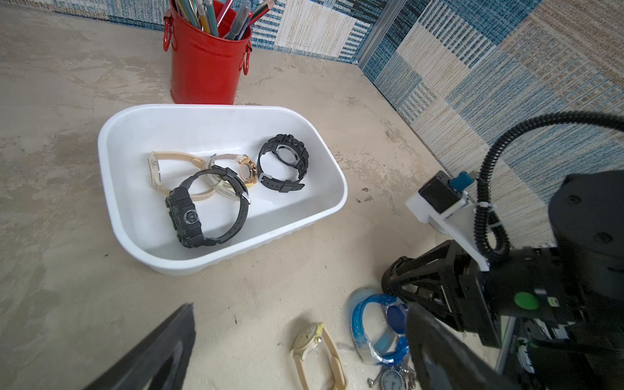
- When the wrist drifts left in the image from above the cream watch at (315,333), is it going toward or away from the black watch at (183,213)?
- Toward.
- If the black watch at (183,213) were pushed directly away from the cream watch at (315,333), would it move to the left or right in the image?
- Left.
